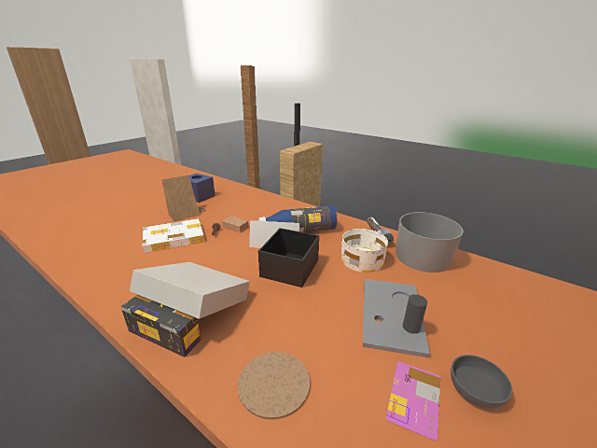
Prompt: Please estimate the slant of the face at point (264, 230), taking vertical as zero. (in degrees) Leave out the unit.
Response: 17

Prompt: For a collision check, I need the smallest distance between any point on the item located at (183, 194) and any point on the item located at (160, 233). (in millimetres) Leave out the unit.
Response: 44

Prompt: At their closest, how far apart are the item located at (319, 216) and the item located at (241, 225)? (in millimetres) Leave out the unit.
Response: 36

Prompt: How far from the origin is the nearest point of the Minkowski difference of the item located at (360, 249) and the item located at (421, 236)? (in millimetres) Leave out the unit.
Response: 29

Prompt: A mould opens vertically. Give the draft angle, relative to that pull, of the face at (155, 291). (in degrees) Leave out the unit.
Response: 26

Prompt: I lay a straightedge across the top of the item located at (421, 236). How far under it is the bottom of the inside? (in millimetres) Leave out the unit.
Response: 71

